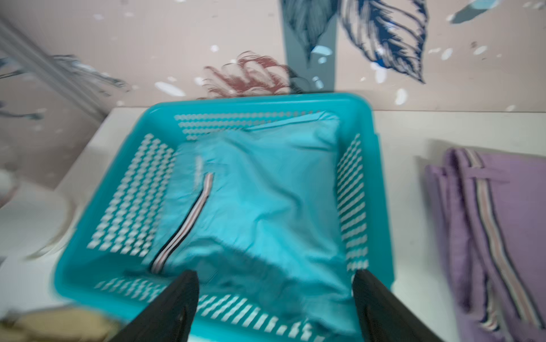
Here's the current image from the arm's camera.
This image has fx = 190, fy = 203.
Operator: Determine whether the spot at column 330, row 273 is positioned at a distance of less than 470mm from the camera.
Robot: yep
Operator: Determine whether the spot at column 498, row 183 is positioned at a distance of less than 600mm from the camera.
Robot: yep
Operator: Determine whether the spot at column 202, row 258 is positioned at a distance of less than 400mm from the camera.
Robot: yep
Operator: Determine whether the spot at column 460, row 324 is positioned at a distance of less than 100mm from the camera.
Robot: nope
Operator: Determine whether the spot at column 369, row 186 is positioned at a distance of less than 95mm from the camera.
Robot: nope
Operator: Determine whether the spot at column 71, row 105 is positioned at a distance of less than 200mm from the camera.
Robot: nope
